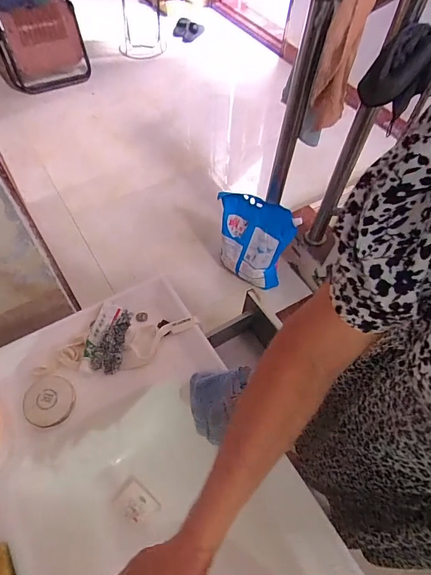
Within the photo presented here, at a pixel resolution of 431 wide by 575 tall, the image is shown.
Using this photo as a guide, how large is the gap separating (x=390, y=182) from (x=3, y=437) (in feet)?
1.739

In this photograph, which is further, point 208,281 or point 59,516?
point 208,281

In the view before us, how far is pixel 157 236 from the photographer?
5.257 ft

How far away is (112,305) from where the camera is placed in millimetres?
589

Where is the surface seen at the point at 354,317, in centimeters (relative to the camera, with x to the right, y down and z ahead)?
(11.6, 2.5, 30.6)

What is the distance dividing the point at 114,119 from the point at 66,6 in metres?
0.565

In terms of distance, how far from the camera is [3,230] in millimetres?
502

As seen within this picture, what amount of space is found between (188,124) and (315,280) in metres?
1.435

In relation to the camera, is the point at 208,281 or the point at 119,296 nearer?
the point at 119,296

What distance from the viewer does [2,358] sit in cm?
53.8

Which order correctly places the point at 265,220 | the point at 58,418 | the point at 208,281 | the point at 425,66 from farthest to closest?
the point at 208,281, the point at 265,220, the point at 425,66, the point at 58,418

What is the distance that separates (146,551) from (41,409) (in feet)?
0.792

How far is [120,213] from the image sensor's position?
63.61 inches

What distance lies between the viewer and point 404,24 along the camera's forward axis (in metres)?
0.895

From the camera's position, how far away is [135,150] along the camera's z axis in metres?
2.073

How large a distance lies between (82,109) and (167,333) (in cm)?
194.7

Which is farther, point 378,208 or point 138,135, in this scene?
point 138,135

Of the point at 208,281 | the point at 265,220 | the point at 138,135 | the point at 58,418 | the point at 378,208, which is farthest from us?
the point at 138,135

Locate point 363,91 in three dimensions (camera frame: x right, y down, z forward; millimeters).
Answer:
(358, -476, 929)

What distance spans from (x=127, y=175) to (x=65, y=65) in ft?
2.715

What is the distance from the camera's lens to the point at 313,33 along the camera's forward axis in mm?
957

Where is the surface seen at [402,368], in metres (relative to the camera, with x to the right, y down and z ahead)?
(0.260, 0.114, 0.508)

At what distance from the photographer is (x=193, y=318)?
1.919ft
